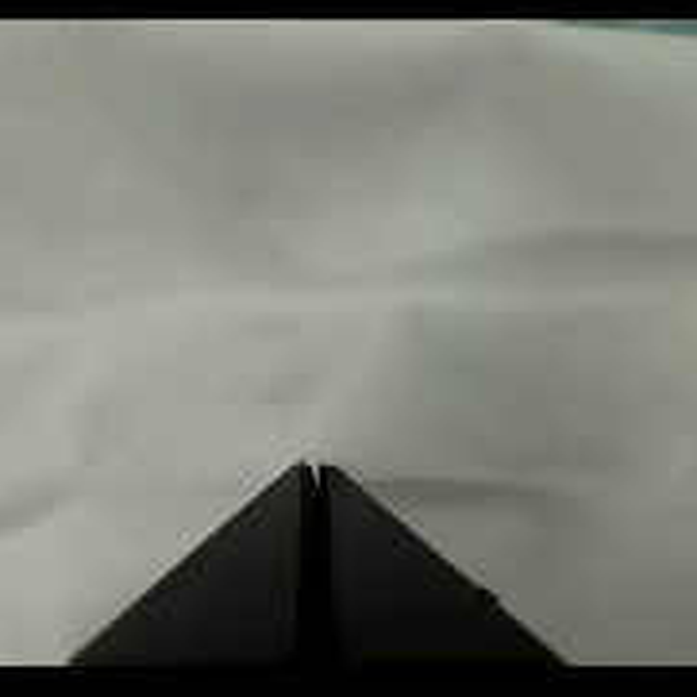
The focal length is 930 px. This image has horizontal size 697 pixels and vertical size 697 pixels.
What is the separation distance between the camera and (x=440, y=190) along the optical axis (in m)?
0.295

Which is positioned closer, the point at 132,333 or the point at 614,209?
the point at 132,333

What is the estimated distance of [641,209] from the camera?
0.329 metres

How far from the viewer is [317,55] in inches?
10.16

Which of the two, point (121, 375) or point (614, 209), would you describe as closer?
point (121, 375)

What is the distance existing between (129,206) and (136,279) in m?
0.019

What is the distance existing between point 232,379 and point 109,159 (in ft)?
0.224

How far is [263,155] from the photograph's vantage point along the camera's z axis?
0.254 m

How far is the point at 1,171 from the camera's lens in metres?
0.210

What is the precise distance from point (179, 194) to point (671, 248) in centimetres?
18.1

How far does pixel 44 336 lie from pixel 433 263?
128 mm

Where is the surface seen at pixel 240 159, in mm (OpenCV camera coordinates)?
(-29, -51, 249)

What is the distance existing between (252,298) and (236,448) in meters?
0.043

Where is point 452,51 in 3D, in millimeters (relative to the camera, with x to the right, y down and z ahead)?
(32, -93, 290)

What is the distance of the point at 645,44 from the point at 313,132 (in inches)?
5.71

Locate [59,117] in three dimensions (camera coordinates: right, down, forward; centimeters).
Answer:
(-6.8, -5.4, 21.6)

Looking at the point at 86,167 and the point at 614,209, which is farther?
the point at 614,209

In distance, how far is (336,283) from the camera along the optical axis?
275 millimetres

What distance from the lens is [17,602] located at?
22.4 centimetres

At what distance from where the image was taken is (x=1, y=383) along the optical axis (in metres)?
0.217

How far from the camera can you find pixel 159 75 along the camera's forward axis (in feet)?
0.753
